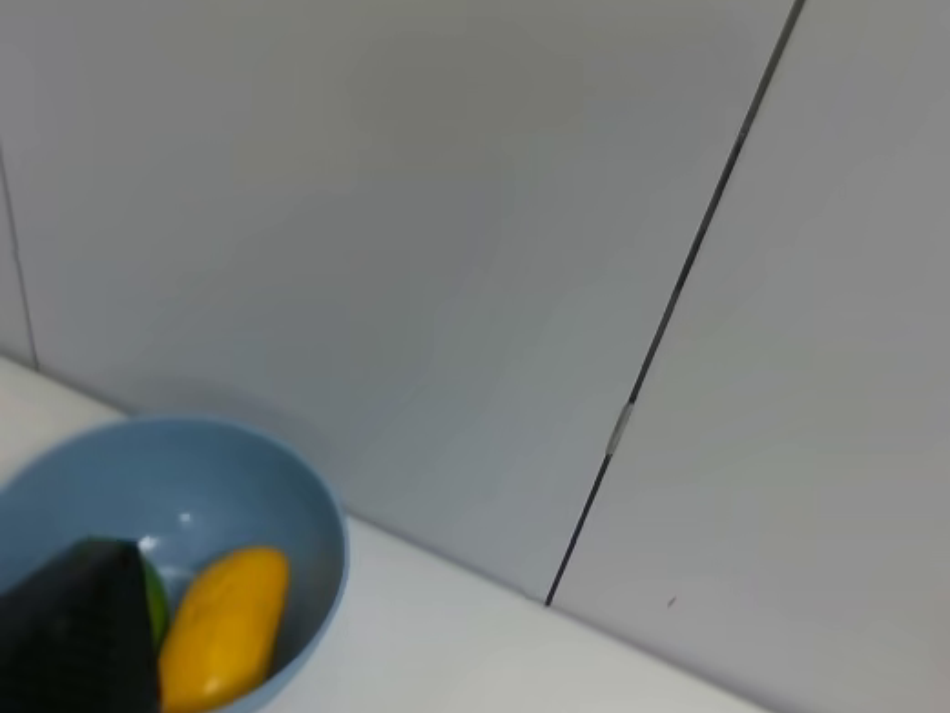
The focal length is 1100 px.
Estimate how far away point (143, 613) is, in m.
0.117
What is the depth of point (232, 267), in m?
0.641
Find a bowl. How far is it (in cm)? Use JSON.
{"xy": [185, 480], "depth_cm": 69.1}
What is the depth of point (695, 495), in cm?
63.6
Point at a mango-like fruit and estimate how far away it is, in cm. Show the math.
Location: (225, 631)
Endpoints: (172, 622), (271, 647)
Span in the image = sqrt((271 - 172)**2 + (647 - 622)**2) = 102 px
Physical span ~ 5.6 cm
Depth = focal length * physical span / span in the image = 1100 * 5.6 / 102 = 60.4 cm
